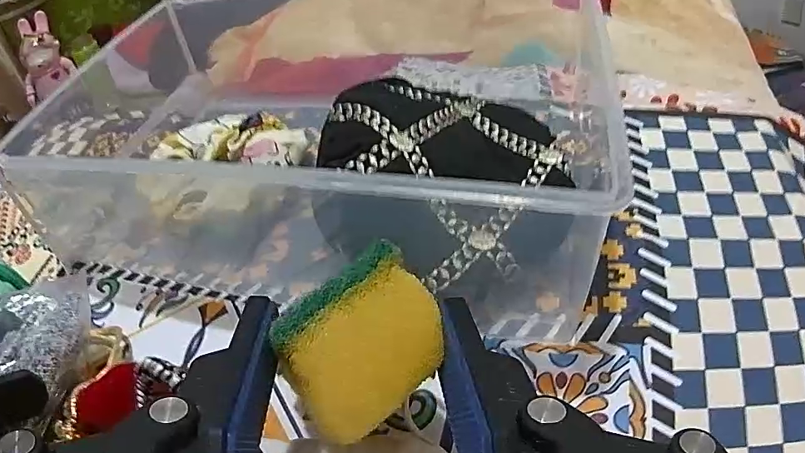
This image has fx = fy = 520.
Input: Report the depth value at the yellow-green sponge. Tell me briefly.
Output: Approximately 10.4 centimetres.
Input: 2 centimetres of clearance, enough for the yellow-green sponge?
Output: no
